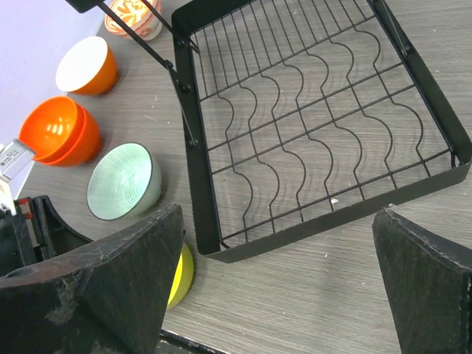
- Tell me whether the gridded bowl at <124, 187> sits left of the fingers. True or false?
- true
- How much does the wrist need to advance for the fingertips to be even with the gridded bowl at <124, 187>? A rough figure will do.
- The gridded bowl at <124, 187>: 21 centimeters.
